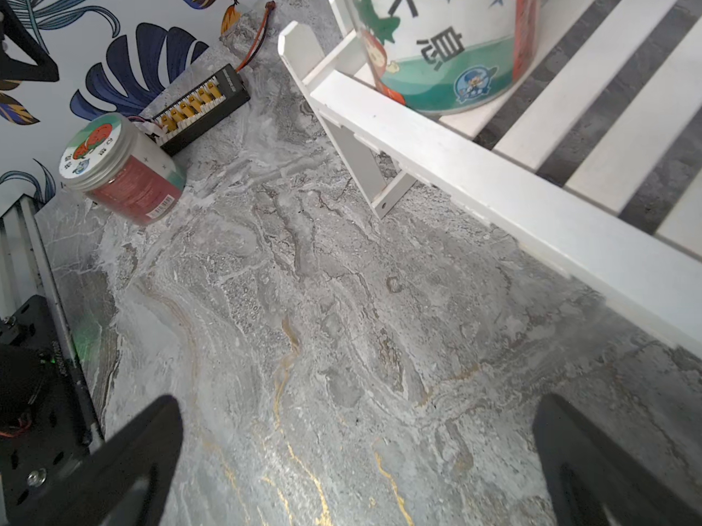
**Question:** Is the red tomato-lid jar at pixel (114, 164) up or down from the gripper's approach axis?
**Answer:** Down

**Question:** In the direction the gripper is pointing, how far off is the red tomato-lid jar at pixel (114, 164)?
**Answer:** Approx. 0.268 m

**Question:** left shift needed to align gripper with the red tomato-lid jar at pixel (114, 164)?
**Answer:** Yep

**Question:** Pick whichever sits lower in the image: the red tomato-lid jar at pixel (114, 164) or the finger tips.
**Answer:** The finger tips

